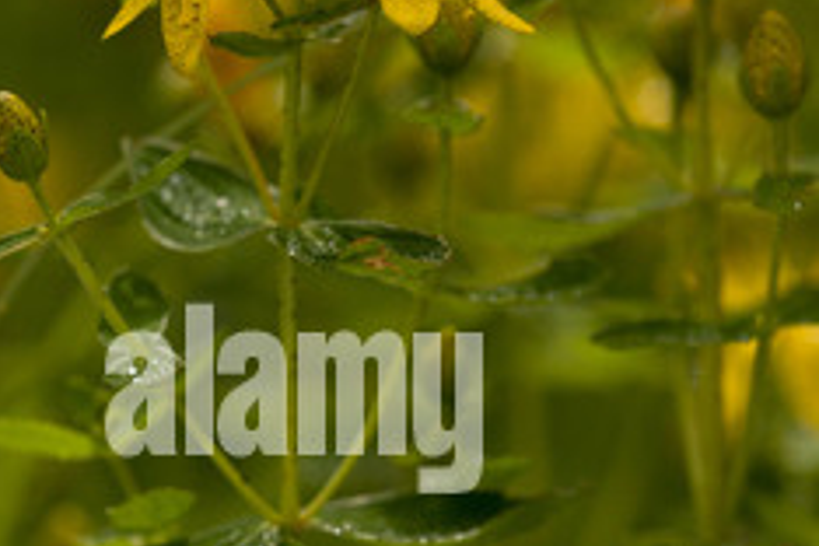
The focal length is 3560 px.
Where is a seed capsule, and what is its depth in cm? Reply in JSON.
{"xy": [775, 68], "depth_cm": 34.3}
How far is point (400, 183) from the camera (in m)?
0.453
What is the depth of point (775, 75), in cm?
34.3
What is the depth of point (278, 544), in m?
0.331
